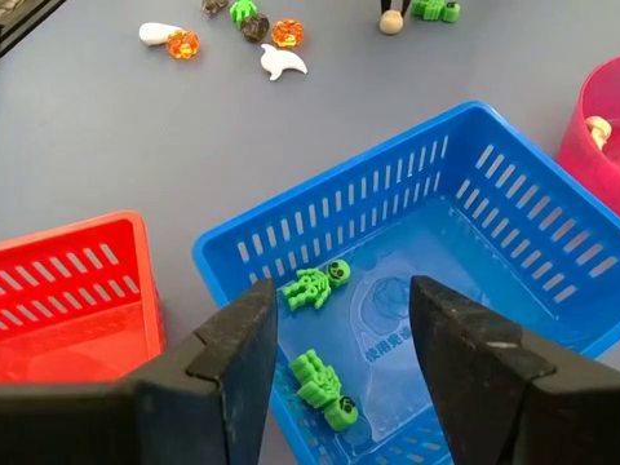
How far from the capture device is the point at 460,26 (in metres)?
0.325

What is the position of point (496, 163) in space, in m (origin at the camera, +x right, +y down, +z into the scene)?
(0.090, -0.033, 0.203)

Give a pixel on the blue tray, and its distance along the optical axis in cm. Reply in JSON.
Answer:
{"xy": [510, 246], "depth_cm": 21.4}

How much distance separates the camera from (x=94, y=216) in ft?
0.783

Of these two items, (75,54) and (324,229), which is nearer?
(324,229)

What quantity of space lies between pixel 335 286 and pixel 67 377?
133mm

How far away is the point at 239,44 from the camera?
31.4 centimetres

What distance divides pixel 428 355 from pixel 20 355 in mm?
197

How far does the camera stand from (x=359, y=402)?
0.185m

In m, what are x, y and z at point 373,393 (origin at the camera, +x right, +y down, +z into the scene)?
(0.028, 0.072, 0.187)

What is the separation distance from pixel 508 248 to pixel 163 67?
0.852 ft

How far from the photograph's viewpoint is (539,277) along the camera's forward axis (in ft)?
0.675

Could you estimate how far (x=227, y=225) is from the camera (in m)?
0.167

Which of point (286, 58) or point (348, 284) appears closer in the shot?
point (348, 284)

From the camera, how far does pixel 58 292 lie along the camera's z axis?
18.9 centimetres

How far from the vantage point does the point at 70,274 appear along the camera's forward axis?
0.601 ft

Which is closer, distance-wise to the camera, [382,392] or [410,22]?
[382,392]

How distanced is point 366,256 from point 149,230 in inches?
4.77
